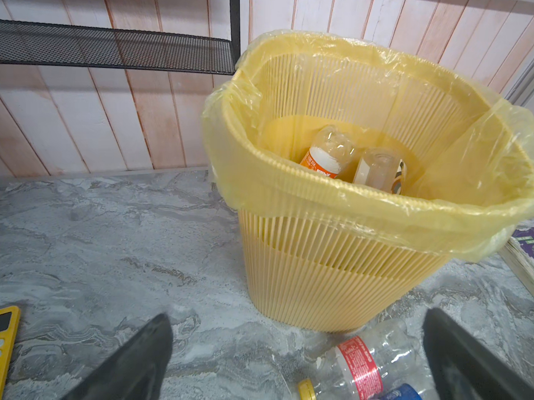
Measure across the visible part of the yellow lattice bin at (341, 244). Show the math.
Physical span ≈ 26.3 cm
Opposite edges: (229, 205), (531, 114)
Span in the image = √((531 − 229)² + (205 − 114)²) = 315 px
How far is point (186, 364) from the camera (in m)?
0.326
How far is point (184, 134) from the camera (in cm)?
52.8
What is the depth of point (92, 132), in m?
0.476
